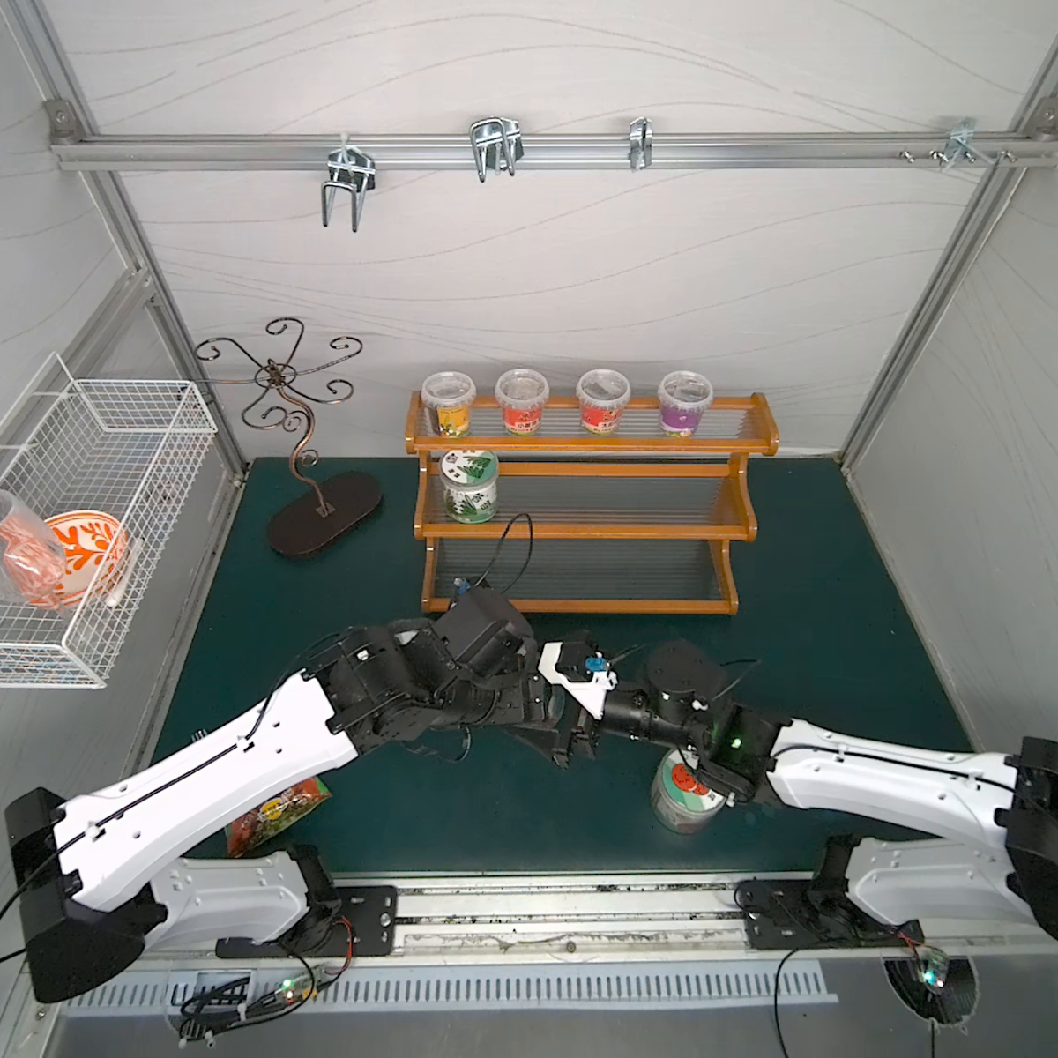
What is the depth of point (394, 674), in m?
0.485
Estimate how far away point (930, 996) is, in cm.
73.3
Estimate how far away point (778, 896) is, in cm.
76.5
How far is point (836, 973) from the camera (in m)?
0.726
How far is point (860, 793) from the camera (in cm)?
52.3
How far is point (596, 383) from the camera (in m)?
0.852
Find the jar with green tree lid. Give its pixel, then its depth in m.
(470, 475), 0.894 m
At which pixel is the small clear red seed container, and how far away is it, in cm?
(522, 394), 83.7 cm
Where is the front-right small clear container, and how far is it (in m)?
(684, 394), 0.842 m
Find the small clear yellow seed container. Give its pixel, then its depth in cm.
(449, 395), 82.8 cm
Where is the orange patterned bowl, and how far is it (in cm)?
(94, 543), 69.0 cm
